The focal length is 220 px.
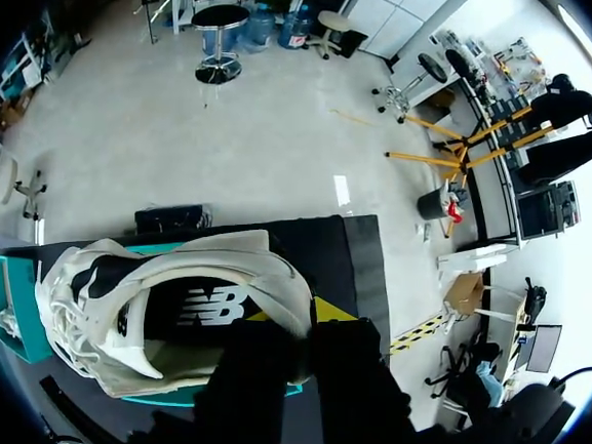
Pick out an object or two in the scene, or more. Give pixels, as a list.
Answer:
- white shoe [164, 311]

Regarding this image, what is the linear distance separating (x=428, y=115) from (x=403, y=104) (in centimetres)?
58.6

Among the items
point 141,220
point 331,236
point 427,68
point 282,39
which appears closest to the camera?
point 331,236

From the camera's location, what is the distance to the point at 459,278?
1623 millimetres

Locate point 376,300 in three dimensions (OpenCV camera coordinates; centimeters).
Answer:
(21.5, 21.5, 52.8)

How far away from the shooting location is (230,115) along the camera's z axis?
1317 millimetres

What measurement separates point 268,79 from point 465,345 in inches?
129.88

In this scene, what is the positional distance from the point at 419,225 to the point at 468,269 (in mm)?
592

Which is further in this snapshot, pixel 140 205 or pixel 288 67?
pixel 288 67

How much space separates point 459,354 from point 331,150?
257.3 centimetres

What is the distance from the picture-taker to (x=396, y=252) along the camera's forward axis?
1483 millimetres

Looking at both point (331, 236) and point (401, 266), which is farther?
point (401, 266)

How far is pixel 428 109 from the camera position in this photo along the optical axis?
2006 mm

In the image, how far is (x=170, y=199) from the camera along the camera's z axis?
1127mm

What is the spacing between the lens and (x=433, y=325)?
1497 mm

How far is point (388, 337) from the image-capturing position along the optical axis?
0.52 metres

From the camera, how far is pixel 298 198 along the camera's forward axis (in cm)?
134.4

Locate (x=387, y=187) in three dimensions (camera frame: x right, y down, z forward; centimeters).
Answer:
(71.0, -27.2, 156.1)
